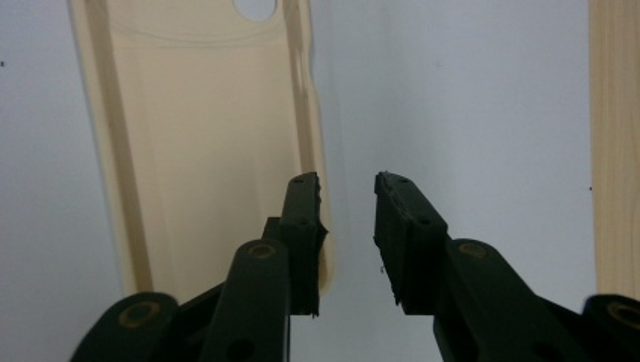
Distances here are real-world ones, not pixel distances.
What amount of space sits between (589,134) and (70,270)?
27.7cm

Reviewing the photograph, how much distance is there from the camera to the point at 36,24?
0.112m

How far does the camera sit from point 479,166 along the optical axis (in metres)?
0.176

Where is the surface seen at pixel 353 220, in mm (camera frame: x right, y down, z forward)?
(16, 19, 154)

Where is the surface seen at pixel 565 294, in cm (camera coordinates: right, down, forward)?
(15.2, 7.1, 20.2)

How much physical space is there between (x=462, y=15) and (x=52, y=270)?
0.212 m

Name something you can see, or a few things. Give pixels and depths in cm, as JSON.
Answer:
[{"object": "phone case", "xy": [204, 136], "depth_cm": 13.1}]

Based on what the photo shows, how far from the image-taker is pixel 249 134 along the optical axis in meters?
0.137

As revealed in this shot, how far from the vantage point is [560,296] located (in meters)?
0.200

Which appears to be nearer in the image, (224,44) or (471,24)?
(224,44)

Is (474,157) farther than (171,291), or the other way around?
(474,157)

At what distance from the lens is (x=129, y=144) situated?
4.84 inches

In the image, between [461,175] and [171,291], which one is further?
[461,175]

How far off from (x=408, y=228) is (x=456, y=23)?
5.51 inches

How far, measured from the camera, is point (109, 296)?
124 millimetres

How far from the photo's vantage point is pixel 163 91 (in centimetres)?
12.5

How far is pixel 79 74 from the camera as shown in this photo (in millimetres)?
117

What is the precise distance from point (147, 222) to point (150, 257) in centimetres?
1.4
